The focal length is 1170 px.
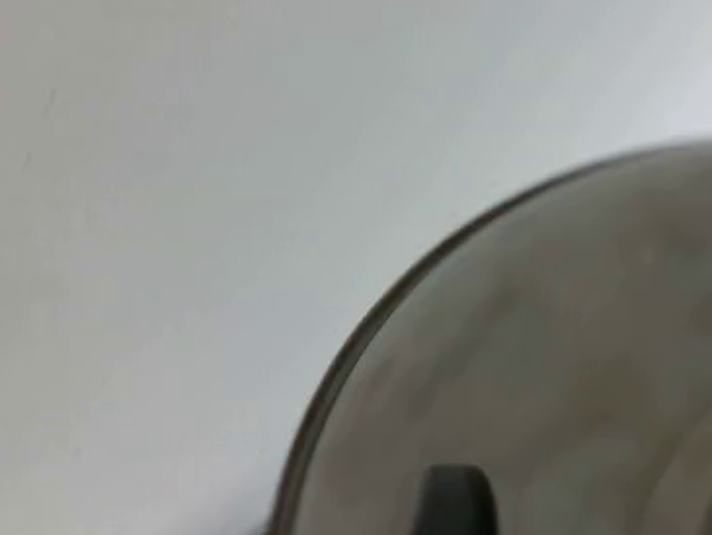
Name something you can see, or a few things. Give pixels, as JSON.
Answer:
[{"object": "lid", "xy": [578, 362]}]

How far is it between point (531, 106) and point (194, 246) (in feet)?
0.871

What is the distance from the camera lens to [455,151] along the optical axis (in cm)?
69.1

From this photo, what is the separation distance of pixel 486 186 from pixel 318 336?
0.147 meters

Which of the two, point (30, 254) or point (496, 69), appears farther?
point (496, 69)

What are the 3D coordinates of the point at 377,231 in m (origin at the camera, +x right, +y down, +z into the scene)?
(0.013, -0.021, 0.696)

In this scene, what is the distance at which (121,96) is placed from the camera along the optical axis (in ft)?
1.431

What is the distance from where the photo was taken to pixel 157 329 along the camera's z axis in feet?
1.934

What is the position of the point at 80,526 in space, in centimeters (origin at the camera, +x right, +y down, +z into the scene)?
(-16.3, 15.4, 70.8)

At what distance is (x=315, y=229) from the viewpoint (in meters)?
0.632

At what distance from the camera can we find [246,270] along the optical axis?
611mm

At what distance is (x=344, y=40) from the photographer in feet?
1.691

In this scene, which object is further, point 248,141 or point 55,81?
point 248,141

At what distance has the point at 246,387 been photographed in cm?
72.8

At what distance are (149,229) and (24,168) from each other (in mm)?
95

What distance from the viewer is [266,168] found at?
21.58 inches

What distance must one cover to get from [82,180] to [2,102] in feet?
0.219

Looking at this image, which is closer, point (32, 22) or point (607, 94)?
point (32, 22)
